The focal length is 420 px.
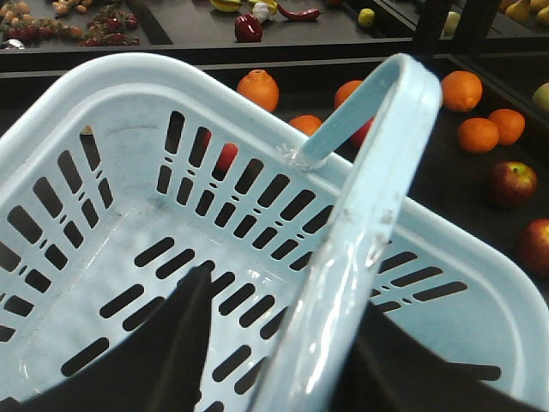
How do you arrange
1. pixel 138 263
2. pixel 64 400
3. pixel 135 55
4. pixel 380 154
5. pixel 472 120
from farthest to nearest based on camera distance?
pixel 472 120
pixel 138 263
pixel 135 55
pixel 380 154
pixel 64 400

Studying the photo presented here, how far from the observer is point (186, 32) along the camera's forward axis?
1202 millimetres

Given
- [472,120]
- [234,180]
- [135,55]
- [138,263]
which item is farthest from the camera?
[472,120]

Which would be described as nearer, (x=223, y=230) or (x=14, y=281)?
(x=14, y=281)

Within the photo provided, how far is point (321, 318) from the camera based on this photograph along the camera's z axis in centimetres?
7.8

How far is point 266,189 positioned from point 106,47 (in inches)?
30.81

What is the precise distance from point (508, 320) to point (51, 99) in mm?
250

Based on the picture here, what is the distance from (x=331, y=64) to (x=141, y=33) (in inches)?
21.61

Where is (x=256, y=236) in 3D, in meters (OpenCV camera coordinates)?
(-0.006, 0.036, 0.312)

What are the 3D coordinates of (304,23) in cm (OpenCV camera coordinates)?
(12.6, -51.7, 133.5)

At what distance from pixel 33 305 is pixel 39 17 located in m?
1.15

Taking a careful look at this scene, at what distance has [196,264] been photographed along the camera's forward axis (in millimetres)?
326

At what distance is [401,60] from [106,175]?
0.22 meters

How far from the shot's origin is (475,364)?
9.33 inches

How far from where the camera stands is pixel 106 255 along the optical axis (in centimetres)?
31.3

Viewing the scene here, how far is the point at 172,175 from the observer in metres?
0.30

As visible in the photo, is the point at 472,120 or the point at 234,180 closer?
the point at 234,180

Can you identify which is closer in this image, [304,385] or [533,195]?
[304,385]

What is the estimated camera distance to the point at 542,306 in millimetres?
215

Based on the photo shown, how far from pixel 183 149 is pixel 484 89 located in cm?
90.5

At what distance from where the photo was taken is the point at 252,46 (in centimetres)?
100.2

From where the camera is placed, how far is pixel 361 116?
158 millimetres

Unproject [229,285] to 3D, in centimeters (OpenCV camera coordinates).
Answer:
(-2.7, 7.5, 32.6)
